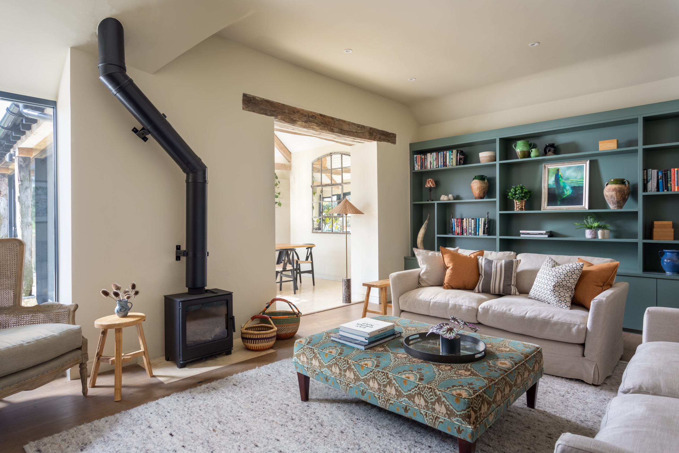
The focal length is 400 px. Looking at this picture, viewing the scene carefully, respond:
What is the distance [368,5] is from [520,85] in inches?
104

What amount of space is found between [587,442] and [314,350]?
154 centimetres

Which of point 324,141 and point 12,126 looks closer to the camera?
point 12,126

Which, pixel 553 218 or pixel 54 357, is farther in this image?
pixel 553 218

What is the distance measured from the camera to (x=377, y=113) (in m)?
5.52

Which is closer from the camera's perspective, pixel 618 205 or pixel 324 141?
pixel 618 205

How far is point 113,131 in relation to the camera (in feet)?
10.2

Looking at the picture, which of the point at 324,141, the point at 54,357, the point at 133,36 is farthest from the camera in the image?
the point at 324,141

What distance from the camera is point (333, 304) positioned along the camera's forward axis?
5430mm

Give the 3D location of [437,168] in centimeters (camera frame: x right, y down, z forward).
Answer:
(140, -83, 576)

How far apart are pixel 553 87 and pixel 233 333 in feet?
14.8

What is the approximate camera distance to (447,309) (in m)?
3.52

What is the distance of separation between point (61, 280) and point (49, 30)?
1822 mm

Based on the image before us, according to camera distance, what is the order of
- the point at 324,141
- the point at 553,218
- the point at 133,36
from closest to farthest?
1. the point at 133,36
2. the point at 553,218
3. the point at 324,141

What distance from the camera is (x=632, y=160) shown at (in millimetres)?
4418

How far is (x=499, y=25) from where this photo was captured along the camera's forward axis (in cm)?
355

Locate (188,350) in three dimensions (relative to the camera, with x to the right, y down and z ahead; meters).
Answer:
(-1.18, 0.96, 3.15)

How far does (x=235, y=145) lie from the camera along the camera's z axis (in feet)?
12.7

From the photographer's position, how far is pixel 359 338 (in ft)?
7.79

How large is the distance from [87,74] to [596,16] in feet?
13.4

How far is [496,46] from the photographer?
3967 mm

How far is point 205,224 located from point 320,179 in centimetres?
489

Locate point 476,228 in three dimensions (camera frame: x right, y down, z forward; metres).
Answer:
(1.85, 0.03, 5.43)
